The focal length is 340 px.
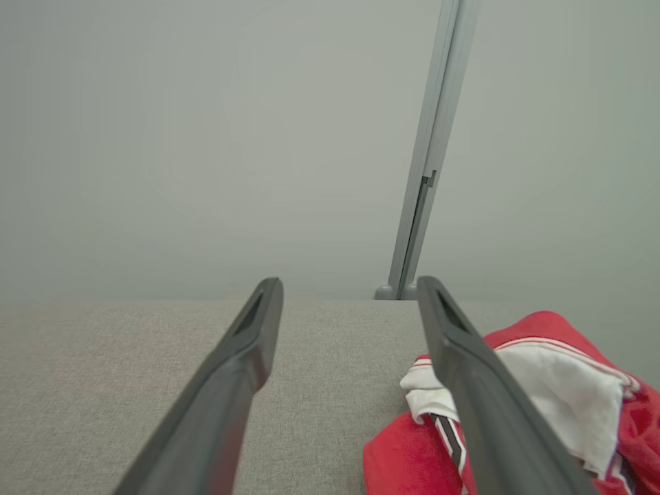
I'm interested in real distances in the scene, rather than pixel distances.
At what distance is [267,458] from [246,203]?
0.454 m

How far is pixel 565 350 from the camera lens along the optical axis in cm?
17.4

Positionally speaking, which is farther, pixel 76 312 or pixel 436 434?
pixel 76 312

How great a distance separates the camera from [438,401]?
0.631 ft

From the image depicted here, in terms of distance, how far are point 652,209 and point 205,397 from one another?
3.397ft

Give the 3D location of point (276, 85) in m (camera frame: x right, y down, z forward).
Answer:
(-0.085, -0.257, 0.543)

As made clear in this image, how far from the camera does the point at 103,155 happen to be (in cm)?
54.6

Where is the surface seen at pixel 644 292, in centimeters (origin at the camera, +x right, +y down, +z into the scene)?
(84.3, 12.3, 83.0)

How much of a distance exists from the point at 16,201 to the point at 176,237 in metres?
0.239

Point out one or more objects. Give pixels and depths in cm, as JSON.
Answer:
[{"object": "garment", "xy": [648, 432], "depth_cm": 14.4}]

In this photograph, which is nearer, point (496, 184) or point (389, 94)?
point (389, 94)

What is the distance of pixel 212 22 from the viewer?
1.622 ft

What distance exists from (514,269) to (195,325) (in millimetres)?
697

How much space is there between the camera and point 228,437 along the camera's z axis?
6.7 cm

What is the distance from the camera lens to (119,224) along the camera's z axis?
0.594 meters

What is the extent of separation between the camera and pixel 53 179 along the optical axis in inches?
21.60

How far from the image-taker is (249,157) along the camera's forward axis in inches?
22.94

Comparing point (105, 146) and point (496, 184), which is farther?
point (496, 184)
